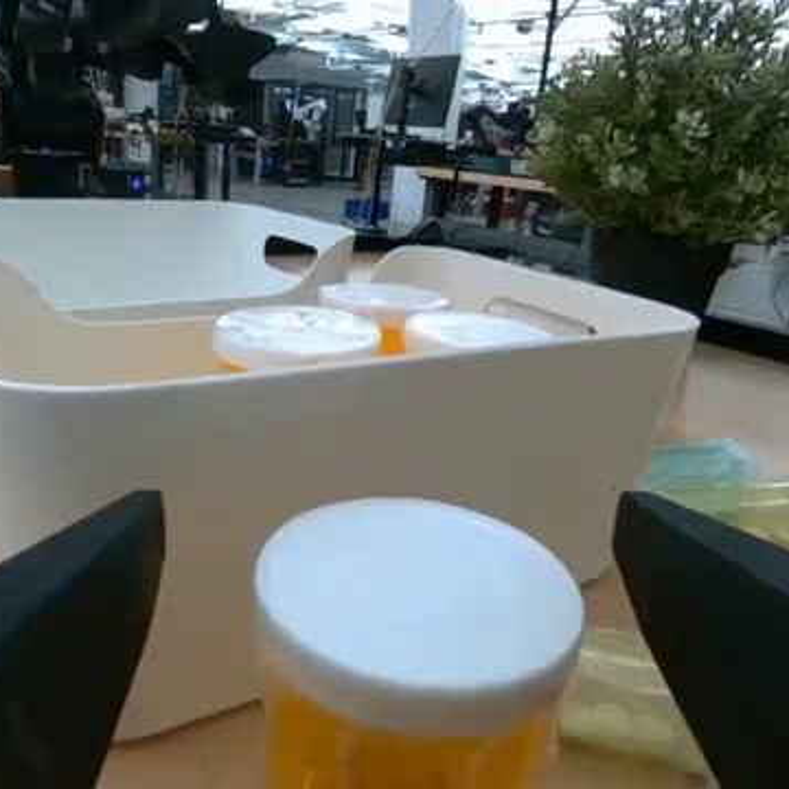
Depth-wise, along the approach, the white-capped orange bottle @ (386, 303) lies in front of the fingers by 0.135m.
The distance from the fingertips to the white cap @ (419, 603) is 0.019m.
